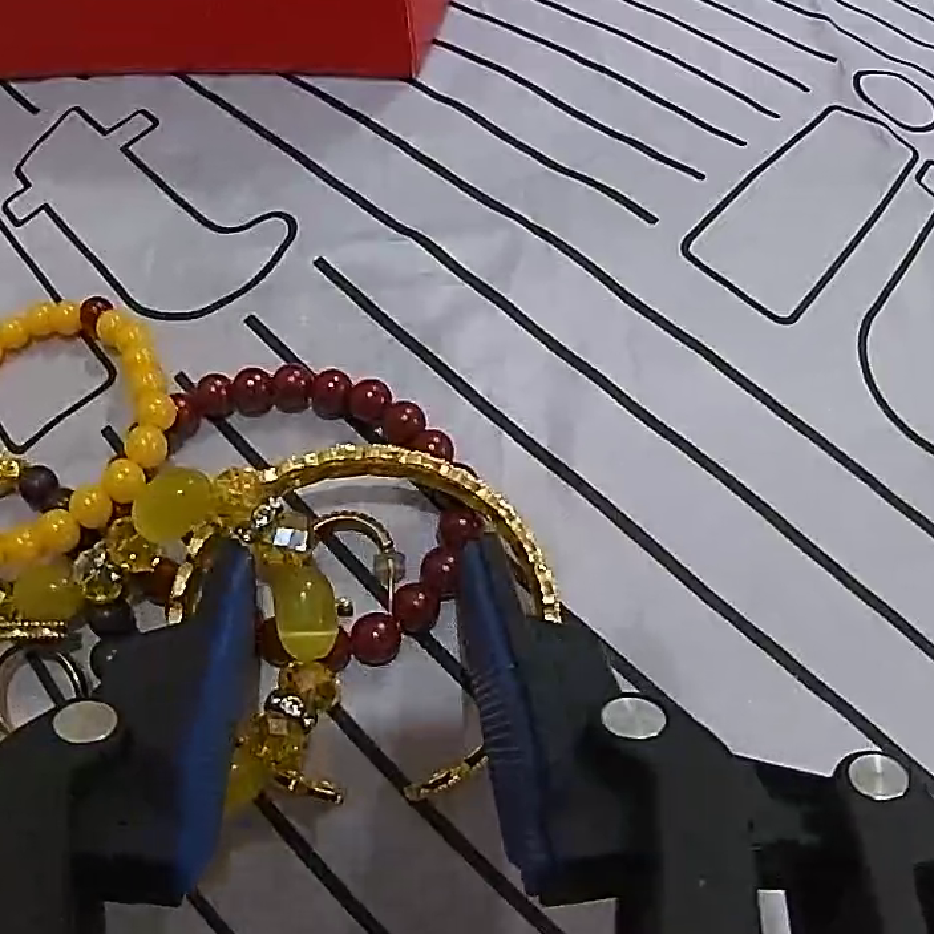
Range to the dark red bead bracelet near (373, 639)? 13 centimetres
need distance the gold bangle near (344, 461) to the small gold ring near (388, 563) 2 centimetres
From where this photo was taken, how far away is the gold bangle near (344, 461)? 13 centimetres
